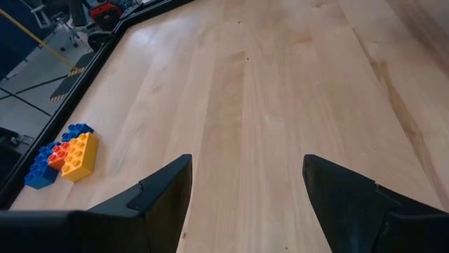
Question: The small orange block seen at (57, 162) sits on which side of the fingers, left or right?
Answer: left

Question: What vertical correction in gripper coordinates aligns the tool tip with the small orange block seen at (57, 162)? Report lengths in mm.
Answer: down 98 mm

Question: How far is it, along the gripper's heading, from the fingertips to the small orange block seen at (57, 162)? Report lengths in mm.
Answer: approximately 184 mm

